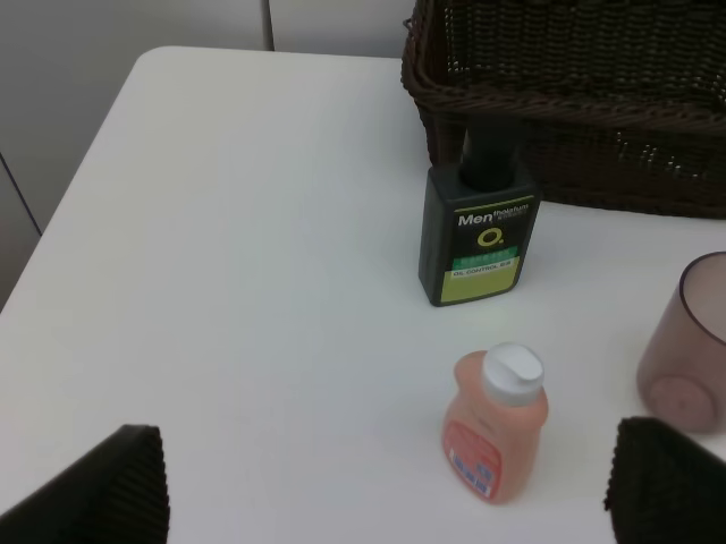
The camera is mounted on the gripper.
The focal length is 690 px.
Operator: What's the lateral misalignment of the pink white-capped bottle @ 494,425 relative to the jaws, in centimetres?
Robot: Right: 6.7 cm.
Operator: Determine if the end effector, advanced 50 cm along its pointing direction, would still be short of the pink white-capped bottle @ 494,425. Reply YES or NO.
Robot: NO.
